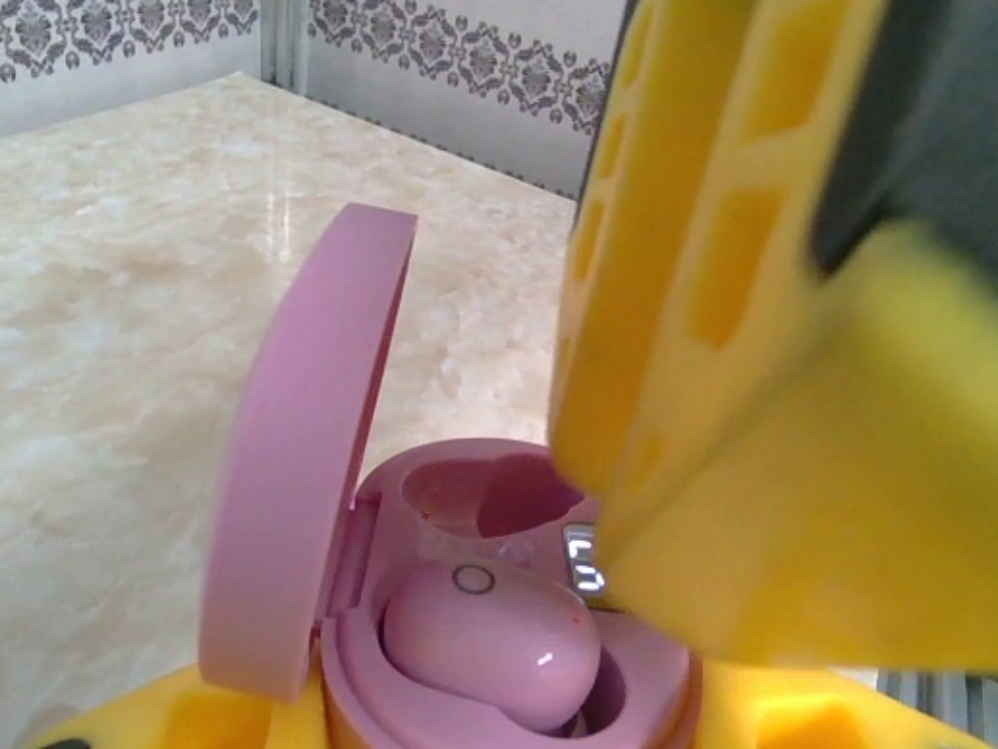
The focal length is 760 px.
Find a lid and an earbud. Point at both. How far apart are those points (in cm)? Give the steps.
Lid: at (296, 444), depth ≈ 5.7 cm
Earbud: at (489, 632), depth ≈ 6.9 cm
Difference across the image ≈ 2.3 cm
Depth difference = 6.9 − 5.7 = 1.2 cm
Total distance = √(difference across the image² + depth difference²) = √(2.3² + 1.2²) = 2.6 cm
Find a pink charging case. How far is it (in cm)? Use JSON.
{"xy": [309, 554], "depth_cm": 5.9}
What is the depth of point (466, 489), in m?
0.107
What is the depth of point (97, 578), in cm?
31.9
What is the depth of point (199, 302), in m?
0.481
